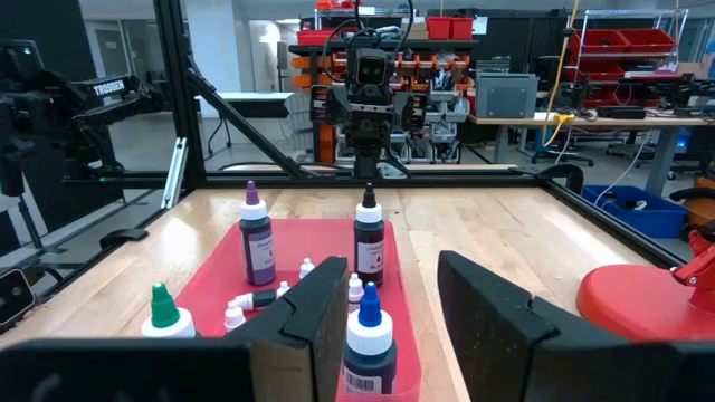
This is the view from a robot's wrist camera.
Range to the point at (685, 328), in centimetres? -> 30.7 centimetres.
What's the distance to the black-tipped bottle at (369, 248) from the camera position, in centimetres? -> 39.7 centimetres.
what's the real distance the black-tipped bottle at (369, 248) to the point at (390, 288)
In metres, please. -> 0.058 metres.
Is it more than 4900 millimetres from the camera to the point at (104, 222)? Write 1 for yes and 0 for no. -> 0
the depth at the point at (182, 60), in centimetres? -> 64.6 centimetres.
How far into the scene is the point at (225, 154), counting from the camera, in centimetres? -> 340.0 centimetres.
